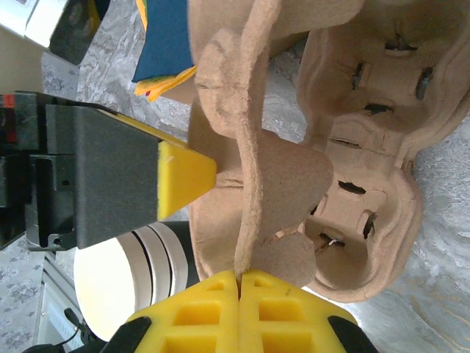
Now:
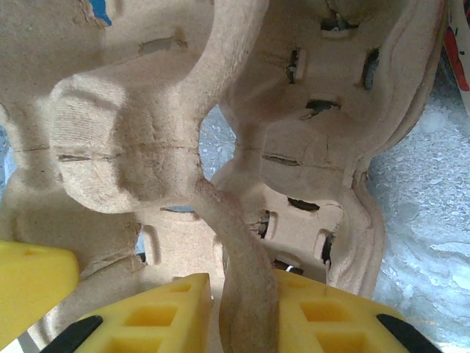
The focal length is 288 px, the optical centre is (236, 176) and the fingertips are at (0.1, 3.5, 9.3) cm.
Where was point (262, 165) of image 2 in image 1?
[328, 147]
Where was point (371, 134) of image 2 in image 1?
[422, 128]
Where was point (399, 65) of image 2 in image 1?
[451, 78]
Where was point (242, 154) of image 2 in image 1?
[311, 139]
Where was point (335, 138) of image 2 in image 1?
[390, 131]
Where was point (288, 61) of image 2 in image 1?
[354, 71]
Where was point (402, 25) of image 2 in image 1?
[456, 49]
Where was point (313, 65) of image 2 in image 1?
[375, 76]
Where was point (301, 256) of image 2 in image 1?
[345, 231]
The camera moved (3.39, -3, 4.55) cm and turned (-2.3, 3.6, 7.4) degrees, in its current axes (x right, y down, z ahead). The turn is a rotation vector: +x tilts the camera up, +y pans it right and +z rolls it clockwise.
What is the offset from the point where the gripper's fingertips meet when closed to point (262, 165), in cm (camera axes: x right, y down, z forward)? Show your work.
In image 1: (328, 147)
Lens distortion: small
Without the rotation = (328, 147) rotated by (2.3, -3.6, -7.4) degrees = (304, 126)
Shift in x = 304 - 262 = 42 px
Pixels from centre = 304 - 236 = 68 px
Depth = (focal length * move right - pixels from centre * move ahead) / shift = (288 * 3.39 - 68 * 4.55) / 42 = (976.32 - 309.4) / 42 = 666.92 / 42 = 15.9 cm
Right of the camera = (x - centre x) * depth / focal length = (262 - 236) * 15.9 / 288 = 1.4 cm
Down from the camera = (y - centre y) * depth / focal length = (165 - 176) * 15.9 / 288 = -0.6 cm
From the fingertips = (right, down, depth) - fingertips = (1.4, -0.6, 15.9) - (0.1, 3.5, 9.3) = (1.3, -4.1, 6.6) cm
Between the fingers? no
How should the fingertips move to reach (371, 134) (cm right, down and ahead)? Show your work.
In image 1: (422, 128)
Lens distortion: small
Without the rotation = (422, 128) rotated by (2.3, -3.6, -7.4) degrees = (391, 96)
Shift in y = 96 - 134 = -38 px
Pixels from centre = 96 - 176 = -80 px
Depth = (focal length * move down - pixels from centre * move ahead) / shift = (288 * (-3) - (-80) * 4.55) / (-38) = (-864 - (-364)) / (-38) = -500 / (-38) = 13.2 cm
Right of the camera = (x - centre x) * depth / focal length = (371 - 236) * 13.2 / 288 = 6.2 cm
Down from the camera = (y - centre y) * depth / focal length = (134 - 176) * 13.2 / 288 = -1.9 cm
From the fingertips = (right, down, depth) - fingertips = (6.2, -1.9, 13.2) - (0.1, 3.5, 9.3) = (6.1, -5.4, 3.9) cm
Between the fingers? no
